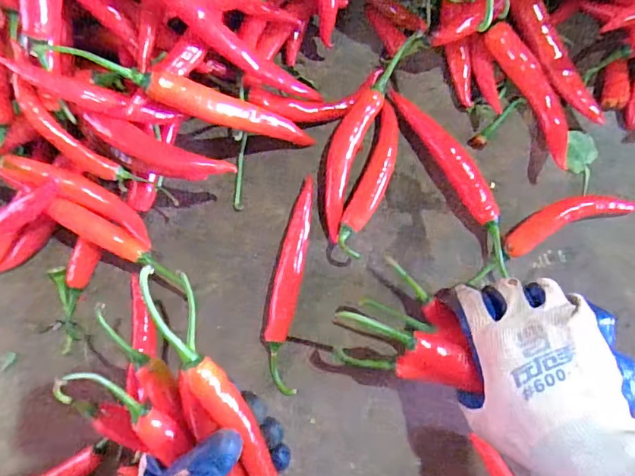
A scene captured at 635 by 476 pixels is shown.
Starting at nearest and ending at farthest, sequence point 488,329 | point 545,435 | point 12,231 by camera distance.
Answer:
point 545,435 → point 488,329 → point 12,231

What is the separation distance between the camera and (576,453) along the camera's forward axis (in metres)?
0.247

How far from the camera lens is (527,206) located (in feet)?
1.210

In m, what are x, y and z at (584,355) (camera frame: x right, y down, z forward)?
(0.154, 0.068, 0.271)

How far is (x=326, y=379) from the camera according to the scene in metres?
0.371

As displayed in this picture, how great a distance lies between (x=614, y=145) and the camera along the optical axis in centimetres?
36.7

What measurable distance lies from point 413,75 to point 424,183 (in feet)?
0.296

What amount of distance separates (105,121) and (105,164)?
30mm

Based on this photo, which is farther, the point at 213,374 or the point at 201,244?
the point at 201,244

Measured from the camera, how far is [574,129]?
37.0 cm

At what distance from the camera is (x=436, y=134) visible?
0.365 meters

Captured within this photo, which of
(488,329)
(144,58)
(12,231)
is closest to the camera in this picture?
(488,329)

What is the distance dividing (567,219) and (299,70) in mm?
240

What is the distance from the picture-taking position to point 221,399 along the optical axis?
27.4 cm

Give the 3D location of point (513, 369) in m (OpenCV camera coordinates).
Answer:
(0.114, 0.077, 0.274)

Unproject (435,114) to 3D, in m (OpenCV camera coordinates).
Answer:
(0.097, -0.102, 0.386)

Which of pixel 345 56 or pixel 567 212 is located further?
pixel 345 56

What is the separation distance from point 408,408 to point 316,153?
0.699 feet

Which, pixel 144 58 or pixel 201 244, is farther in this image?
pixel 201 244

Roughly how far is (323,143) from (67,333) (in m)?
0.257

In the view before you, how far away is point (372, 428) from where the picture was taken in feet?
1.195

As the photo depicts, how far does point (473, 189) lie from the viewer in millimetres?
358

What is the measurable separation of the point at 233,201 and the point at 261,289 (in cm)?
7.4
